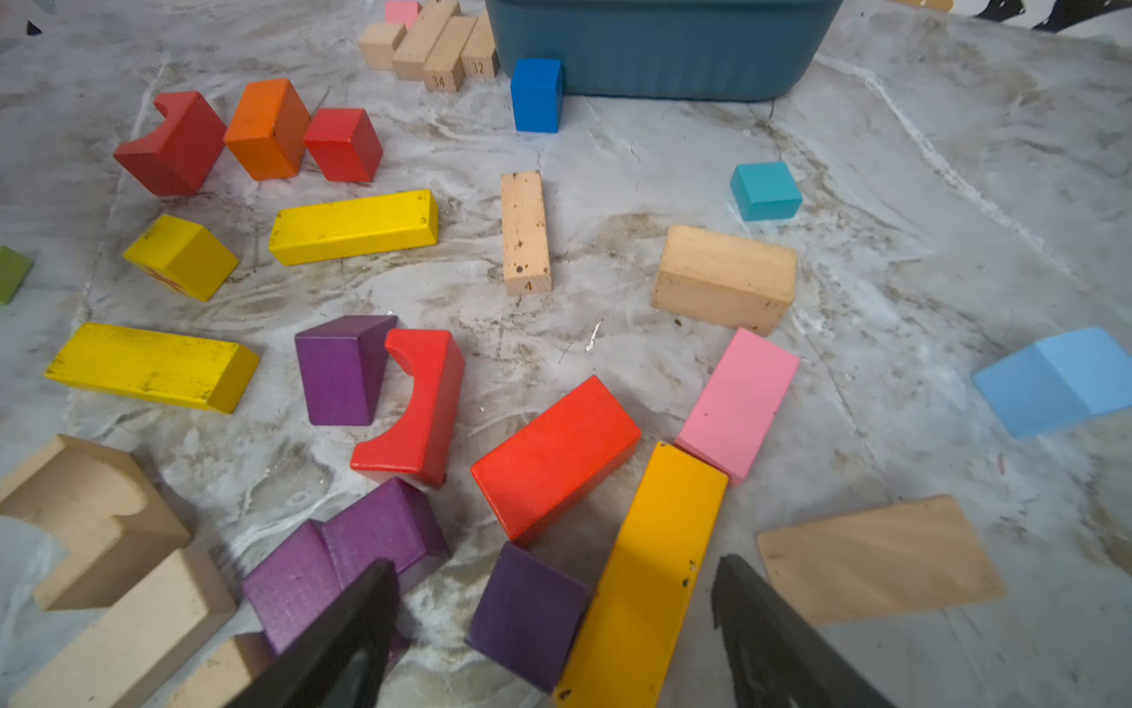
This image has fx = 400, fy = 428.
### the purple cube at 527,613 broader than 0.045 meters
No

### How far is the purple cube at 527,613 away from the orange-yellow bar at 649,564? Roughly is fine.
0.05 meters

